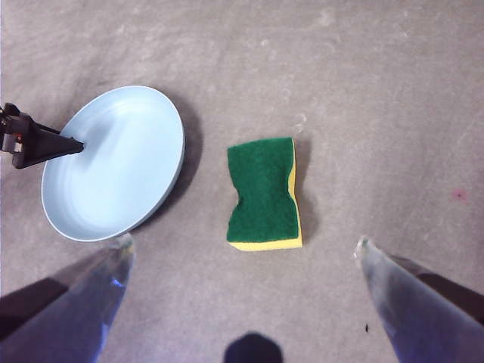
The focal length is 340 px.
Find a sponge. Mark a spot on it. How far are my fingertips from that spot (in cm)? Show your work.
Where the fingertips would meet: at (247, 246), depth ≈ 13.4 cm
Sponge: at (265, 222), depth ≈ 30.0 cm
Ahead = object depth - fingertip depth = 30.0 - 13.4 = 16.6 cm
Right of the fingertips ≈ 1.5 cm
Down from the fingertips ≈ 1.1 cm
Distance = sqrt(ahead^2 + right^2 + down^2) = sqrt(16.6^2 + 1.5^2 + 1.1^2) = 16.7 cm
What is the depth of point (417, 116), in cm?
32.1
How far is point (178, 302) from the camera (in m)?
0.340
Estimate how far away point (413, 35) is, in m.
0.352
